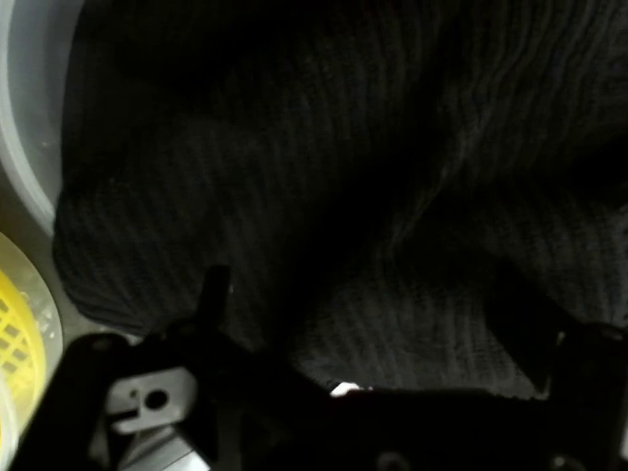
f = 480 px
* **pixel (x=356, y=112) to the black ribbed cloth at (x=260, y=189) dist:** 4.0 cm
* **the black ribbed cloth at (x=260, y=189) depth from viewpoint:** 16.1 cm
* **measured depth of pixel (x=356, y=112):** 15.5 cm
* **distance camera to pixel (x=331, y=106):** 15.3 cm
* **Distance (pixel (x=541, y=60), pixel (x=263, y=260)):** 11.3 cm
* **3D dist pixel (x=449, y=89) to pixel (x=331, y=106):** 3.8 cm
